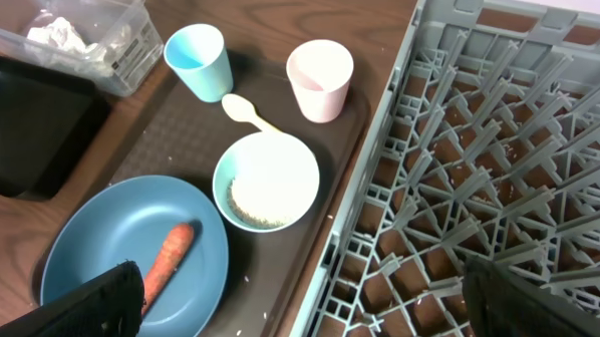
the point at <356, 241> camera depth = 36 centimetres
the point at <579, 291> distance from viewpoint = 32 centimetres
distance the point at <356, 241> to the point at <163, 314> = 23 centimetres
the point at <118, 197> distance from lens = 38 centimetres
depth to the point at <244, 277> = 37 centimetres
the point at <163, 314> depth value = 35 centimetres
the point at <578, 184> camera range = 35 centimetres
